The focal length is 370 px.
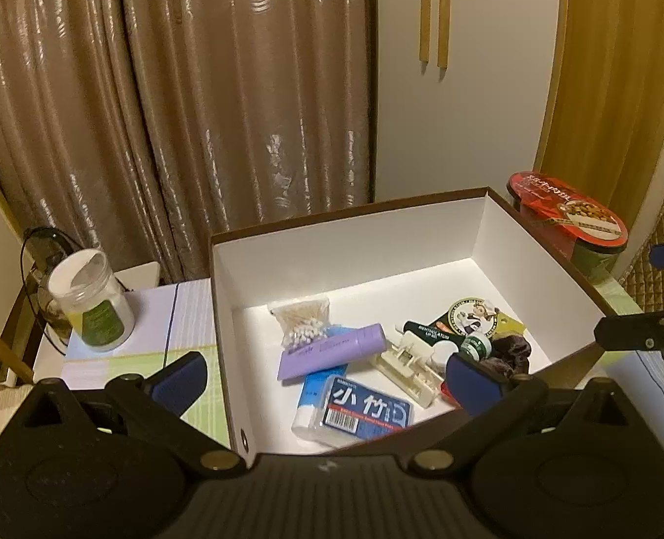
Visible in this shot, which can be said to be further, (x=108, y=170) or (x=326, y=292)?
(x=108, y=170)

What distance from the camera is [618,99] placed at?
47.9 cm

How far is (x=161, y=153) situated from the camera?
1107mm

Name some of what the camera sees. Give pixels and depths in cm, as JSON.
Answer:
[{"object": "plastic jar", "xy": [91, 305], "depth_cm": 33.7}]

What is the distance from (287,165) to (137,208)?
23.61 inches

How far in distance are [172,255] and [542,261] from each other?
4.394 feet

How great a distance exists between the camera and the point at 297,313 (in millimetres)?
408

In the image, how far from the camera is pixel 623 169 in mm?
604

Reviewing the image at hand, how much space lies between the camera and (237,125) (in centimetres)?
119.5

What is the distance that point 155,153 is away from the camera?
1113 mm

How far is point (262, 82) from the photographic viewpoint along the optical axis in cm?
109.6

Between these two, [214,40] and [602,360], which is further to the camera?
[214,40]

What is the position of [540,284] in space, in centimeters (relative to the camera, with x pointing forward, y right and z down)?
(36.2, 23.3, 1.7)

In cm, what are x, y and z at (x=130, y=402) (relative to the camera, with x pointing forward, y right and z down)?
(7.5, -4.9, 3.3)

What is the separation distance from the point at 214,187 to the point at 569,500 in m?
1.367

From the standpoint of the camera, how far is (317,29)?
3.296 ft

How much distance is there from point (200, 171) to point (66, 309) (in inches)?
40.39

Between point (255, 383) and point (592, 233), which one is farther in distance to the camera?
point (592, 233)
